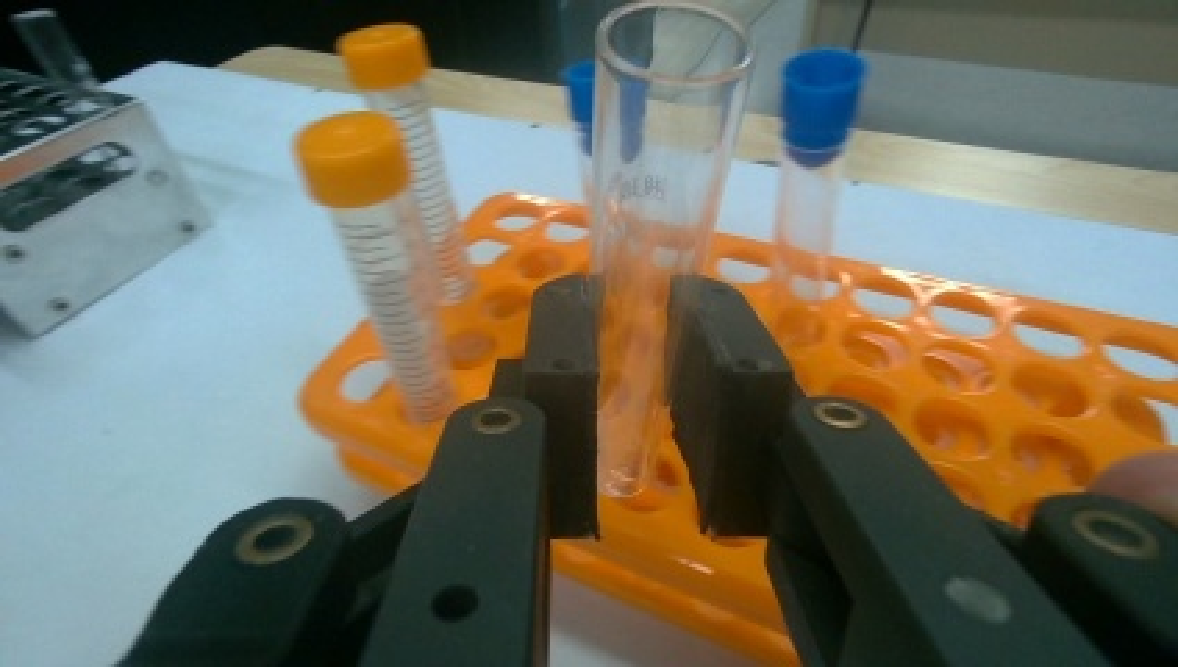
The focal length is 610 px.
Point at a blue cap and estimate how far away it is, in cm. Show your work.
Position in the image: (823, 73)
Edges: (823, 51), (823, 162)
Apparent span = 162 − 51 = 111 px
Real span ≈ 2.4 cm
Distance = focal length × real span ÷ apparent span = 610 × 2.4 ÷ 111 = 13.2 cm
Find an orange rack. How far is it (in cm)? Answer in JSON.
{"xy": [1023, 384], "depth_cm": 16.8}
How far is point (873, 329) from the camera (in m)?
0.183
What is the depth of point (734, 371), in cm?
7.4
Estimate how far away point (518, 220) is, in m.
0.264
